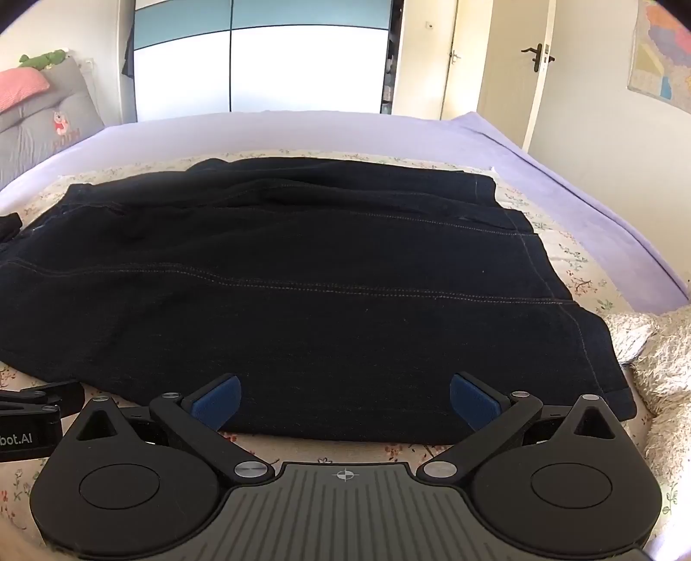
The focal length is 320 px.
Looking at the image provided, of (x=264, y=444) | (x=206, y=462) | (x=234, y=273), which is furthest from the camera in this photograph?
(x=234, y=273)

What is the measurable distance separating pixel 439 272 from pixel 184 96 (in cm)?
198.8

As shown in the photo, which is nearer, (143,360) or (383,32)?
(143,360)

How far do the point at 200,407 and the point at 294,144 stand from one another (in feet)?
2.36

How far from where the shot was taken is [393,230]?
33.6cm

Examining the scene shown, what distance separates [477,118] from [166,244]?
49.89 inches

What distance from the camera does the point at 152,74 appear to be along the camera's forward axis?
133.3cm

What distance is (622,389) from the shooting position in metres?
0.18

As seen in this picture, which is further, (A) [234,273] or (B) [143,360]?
(A) [234,273]

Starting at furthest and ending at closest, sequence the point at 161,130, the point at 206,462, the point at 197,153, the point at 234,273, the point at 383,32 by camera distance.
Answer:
1. the point at 383,32
2. the point at 161,130
3. the point at 197,153
4. the point at 234,273
5. the point at 206,462

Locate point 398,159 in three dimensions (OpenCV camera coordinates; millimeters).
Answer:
(104, -301, 638)

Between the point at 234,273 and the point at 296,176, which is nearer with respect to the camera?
the point at 234,273

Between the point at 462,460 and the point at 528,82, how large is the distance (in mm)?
2078

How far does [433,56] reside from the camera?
2.78 meters

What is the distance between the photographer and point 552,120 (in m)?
1.32

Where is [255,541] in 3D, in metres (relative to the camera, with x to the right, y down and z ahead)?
(-0.015, 0.037, 0.039)

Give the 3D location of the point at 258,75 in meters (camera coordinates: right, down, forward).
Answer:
(-0.508, -1.252, 1.427)

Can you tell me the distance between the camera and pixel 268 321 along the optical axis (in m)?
0.23

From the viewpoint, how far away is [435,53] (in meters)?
2.76

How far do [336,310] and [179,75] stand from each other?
2.01 meters

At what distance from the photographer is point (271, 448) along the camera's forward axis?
0.17m

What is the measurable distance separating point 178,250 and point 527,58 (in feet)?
6.85

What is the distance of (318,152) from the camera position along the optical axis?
634mm
